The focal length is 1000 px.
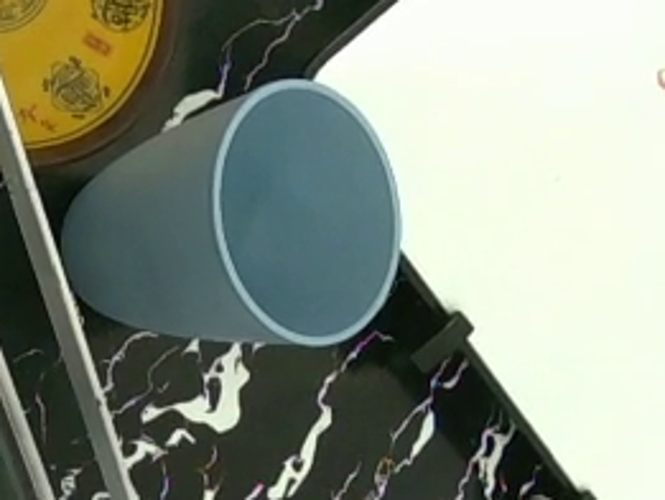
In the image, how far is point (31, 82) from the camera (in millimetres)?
349

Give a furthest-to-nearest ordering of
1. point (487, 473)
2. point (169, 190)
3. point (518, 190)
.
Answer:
point (487, 473) → point (518, 190) → point (169, 190)

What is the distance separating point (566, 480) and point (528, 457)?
30 millimetres

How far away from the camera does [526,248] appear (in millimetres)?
465

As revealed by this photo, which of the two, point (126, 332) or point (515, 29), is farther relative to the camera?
point (515, 29)

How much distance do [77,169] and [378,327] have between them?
0.17m

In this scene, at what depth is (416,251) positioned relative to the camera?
0.45 m

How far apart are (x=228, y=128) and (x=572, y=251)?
0.785 feet

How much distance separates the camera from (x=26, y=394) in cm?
33.9

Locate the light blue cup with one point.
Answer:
(238, 220)

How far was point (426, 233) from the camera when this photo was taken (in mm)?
444

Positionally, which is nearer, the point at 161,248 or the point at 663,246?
the point at 161,248

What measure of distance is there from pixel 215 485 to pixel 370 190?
0.474 ft

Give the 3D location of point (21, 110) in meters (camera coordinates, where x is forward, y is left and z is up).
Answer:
(0.345, 0.108, 0.048)

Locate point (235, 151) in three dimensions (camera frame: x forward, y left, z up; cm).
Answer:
(33.5, 3.2, 3.2)

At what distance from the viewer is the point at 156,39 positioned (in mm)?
379

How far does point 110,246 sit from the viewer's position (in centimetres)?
32.5

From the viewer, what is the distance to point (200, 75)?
0.41 m
